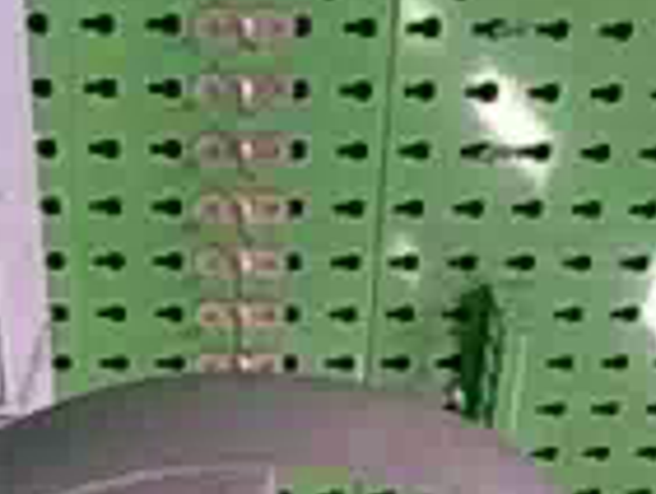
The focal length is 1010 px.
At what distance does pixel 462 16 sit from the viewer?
77.5cm

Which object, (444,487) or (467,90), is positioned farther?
(467,90)

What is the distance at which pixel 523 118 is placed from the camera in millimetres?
815

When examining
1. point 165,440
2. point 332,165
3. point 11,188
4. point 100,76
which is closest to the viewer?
point 165,440

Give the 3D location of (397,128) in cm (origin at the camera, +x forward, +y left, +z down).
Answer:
(80.8, -5.4, -9.4)

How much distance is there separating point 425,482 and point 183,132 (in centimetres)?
55.1

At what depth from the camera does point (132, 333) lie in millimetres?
864

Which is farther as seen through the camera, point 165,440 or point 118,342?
point 118,342

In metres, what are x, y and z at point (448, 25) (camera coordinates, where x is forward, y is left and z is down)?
(0.775, -0.091, -0.169)

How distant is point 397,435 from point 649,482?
773mm

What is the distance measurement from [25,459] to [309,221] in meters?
0.565

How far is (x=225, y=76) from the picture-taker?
2.548ft

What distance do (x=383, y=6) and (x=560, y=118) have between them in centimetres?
17.2

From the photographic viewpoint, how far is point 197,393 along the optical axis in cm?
28.7

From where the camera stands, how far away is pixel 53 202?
82.0 centimetres

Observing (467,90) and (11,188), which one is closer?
(11,188)

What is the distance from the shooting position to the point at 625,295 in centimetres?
89.3

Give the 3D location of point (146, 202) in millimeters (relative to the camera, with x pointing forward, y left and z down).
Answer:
(814, 149, -36)

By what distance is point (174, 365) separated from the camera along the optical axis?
89.1cm

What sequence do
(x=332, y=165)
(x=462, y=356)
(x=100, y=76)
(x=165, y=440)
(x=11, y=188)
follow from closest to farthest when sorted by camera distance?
1. (x=165, y=440)
2. (x=11, y=188)
3. (x=100, y=76)
4. (x=332, y=165)
5. (x=462, y=356)

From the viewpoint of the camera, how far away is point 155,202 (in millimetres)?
816

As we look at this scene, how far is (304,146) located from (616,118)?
9.86 inches

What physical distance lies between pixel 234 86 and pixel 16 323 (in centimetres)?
24.7
